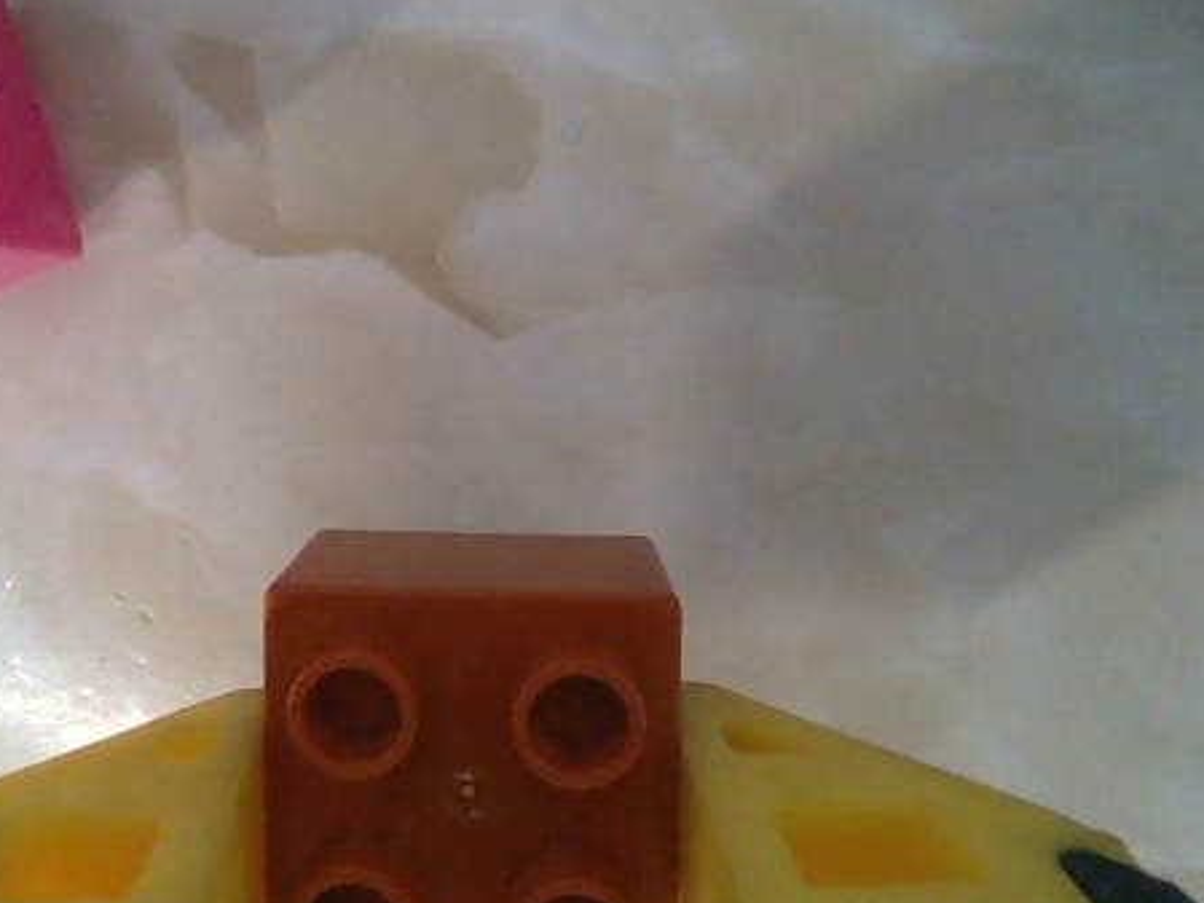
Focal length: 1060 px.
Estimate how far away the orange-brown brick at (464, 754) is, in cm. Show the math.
True span ≈ 3.2 cm
Edges: (266, 754), (677, 754)
Apparent span = 677 - 266 = 411 px
Distance = focal length * true span / apparent span = 1060 * 3.2 / 411 = 8.3 cm
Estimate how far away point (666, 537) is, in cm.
10.8
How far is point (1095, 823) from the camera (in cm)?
10.4
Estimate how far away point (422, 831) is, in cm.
8.5
